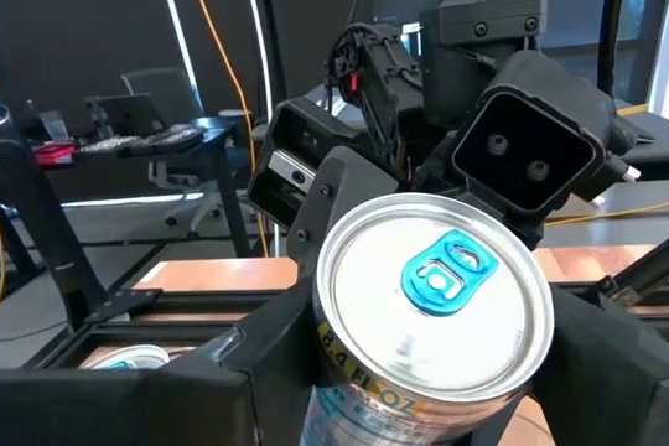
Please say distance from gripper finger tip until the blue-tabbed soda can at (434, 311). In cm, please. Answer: ~3.0 cm
